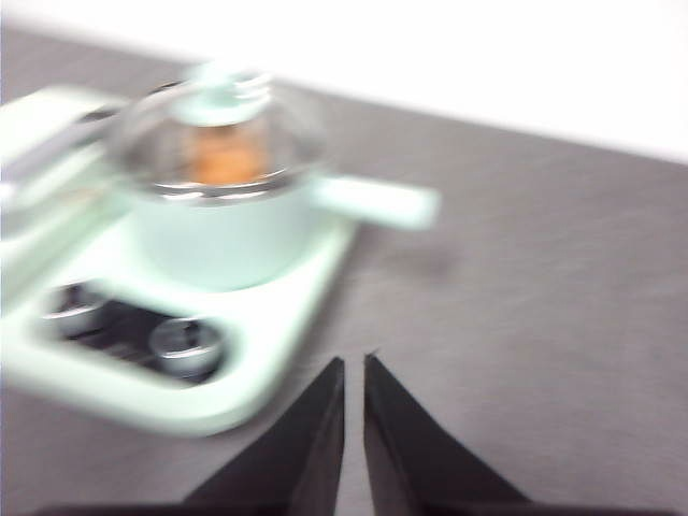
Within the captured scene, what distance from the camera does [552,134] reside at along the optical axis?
0.697 meters

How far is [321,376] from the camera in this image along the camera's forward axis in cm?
10.9

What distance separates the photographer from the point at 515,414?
0.366 m

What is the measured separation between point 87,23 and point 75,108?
1.632ft

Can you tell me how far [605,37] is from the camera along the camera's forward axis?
617 millimetres

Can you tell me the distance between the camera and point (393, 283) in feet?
1.498

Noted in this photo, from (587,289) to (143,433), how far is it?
15.96 inches

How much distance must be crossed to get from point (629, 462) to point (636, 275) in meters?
0.215

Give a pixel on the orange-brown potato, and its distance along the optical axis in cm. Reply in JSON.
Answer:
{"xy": [226, 153], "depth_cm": 33.7}

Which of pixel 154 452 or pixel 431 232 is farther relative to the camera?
pixel 431 232

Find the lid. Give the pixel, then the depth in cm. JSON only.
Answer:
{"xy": [220, 119], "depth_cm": 33.3}

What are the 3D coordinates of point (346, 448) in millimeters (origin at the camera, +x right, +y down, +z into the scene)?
(-4, 133, 335)

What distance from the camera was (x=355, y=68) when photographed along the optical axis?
0.746 meters

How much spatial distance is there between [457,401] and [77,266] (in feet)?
0.990

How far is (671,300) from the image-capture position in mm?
471

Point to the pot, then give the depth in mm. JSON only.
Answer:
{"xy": [220, 230], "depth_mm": 321}

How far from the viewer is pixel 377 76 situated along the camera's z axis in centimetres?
74.3

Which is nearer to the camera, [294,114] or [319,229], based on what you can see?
[294,114]

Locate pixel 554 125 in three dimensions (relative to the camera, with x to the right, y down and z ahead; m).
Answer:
(0.293, -0.191, 0.708)

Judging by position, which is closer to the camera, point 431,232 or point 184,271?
point 184,271
